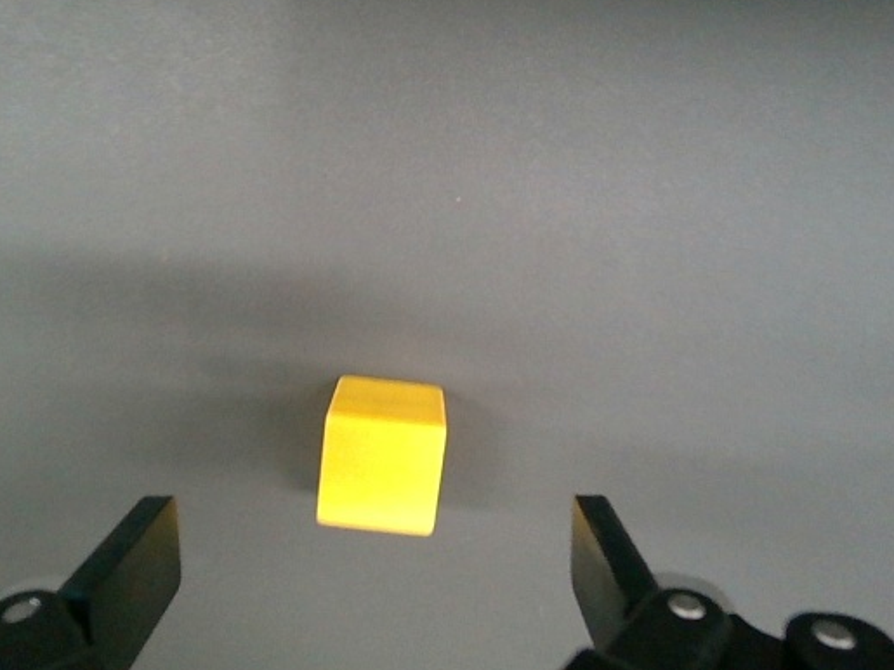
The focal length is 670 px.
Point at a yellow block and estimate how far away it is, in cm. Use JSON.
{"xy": [387, 426], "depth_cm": 26.8}
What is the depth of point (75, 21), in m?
0.290
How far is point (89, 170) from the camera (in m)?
0.301
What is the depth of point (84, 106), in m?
0.296
